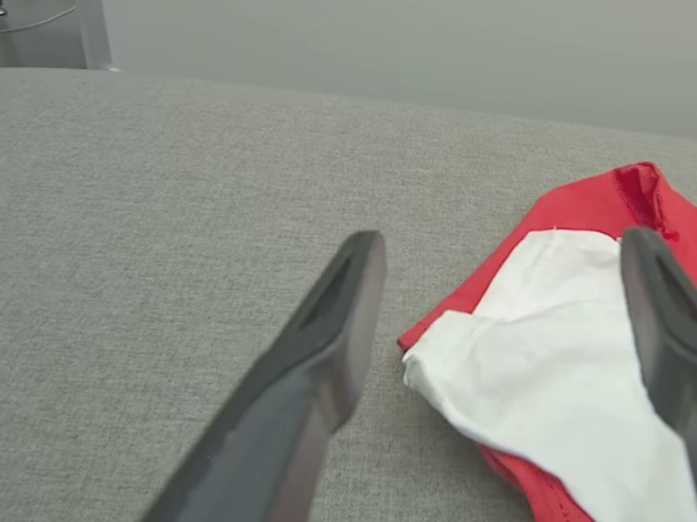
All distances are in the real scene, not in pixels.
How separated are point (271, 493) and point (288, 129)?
341 mm

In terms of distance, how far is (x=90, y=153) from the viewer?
14.16 inches

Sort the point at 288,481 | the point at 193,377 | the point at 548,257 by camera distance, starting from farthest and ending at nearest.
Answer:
1. the point at 548,257
2. the point at 193,377
3. the point at 288,481

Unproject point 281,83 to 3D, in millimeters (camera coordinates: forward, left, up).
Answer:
(715, 77, 210)

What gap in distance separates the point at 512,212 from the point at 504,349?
0.428 feet

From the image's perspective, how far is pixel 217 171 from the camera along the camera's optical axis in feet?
1.138

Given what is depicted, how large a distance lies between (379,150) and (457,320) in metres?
0.182

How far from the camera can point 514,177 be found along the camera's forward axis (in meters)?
0.355

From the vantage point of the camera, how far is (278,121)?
1.315ft

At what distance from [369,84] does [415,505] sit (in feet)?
1.868

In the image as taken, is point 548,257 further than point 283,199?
No

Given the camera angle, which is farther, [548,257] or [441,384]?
[548,257]

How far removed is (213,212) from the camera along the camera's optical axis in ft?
1.036

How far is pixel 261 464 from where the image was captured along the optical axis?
0.071m

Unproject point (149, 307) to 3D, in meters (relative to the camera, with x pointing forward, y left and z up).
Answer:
(0.266, 0.079, -0.018)

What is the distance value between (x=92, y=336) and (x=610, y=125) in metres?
0.621

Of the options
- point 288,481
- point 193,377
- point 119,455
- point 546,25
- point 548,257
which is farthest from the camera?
point 546,25

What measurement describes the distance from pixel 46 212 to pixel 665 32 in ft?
2.001

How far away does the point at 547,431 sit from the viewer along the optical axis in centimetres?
19.8

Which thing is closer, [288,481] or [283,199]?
[288,481]

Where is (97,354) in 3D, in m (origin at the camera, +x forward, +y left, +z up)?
(0.248, 0.092, -0.034)

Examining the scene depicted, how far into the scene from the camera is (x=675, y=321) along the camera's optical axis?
76 millimetres

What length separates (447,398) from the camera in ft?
0.639
